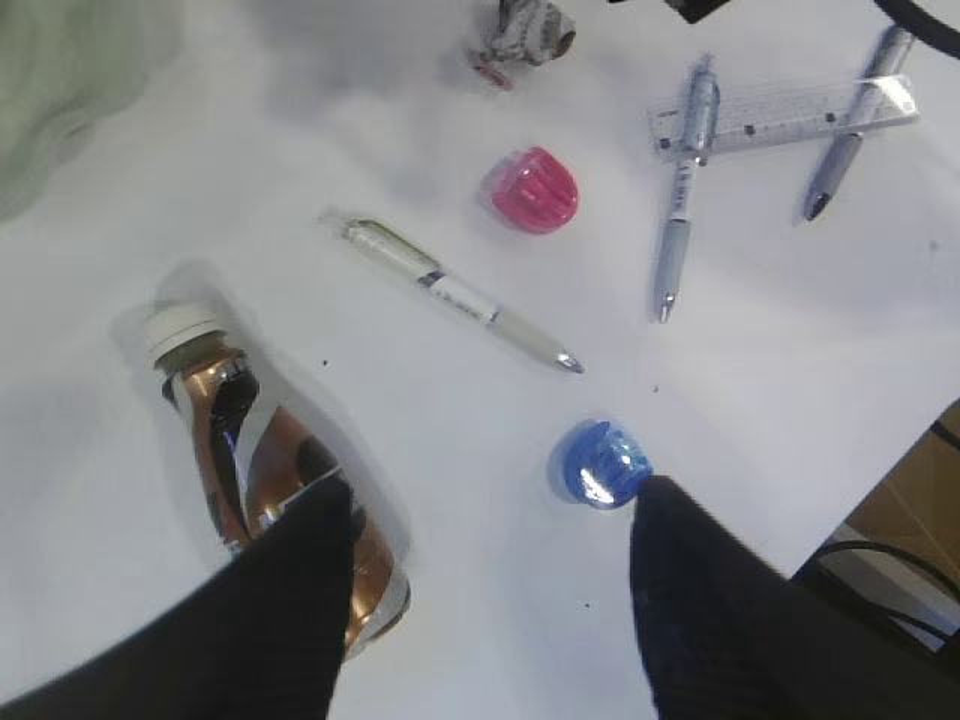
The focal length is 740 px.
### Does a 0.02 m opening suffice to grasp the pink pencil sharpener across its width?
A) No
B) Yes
A)

